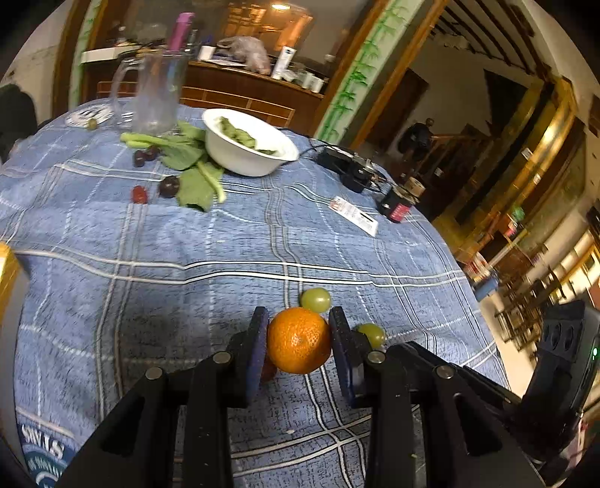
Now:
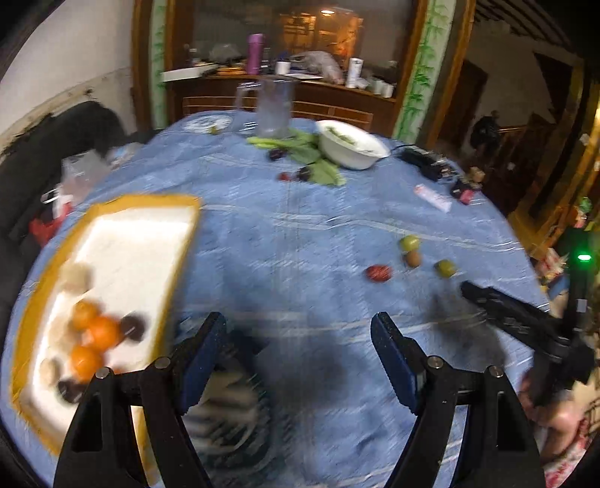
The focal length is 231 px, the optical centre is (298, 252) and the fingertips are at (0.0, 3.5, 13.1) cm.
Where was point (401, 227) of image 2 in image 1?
[302, 272]
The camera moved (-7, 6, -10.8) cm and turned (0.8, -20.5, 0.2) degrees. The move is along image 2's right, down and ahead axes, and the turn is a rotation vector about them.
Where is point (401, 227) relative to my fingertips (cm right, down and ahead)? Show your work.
Same point in image 1: (302, 272)
Lens distortion: small
With the camera's turn undone = (302, 272) rotated by (-0.8, 20.5, -0.2) degrees = (389, 277)
Shift in y = 277 - 227 = 50 px
Pixels from centre = 277 - 252 = 25 px
Depth = (focal length × move down - pixels from centre × move ahead) / shift = (231 × 6 - 25 × (-10.8)) / 50 = (1386 - (-270)) / 50 = 1656 / 50 = 33.1 cm
Right of the camera ≈ 15.9 cm
Down from the camera ≈ -3.9 cm
Offset = (right, down, depth) - fingertips = (15.9, -3.9, 33.1) - (0.0, 3.5, 13.1) = (15.9, -7.4, 20.0) cm
Would closing now pinch that exact spot? no
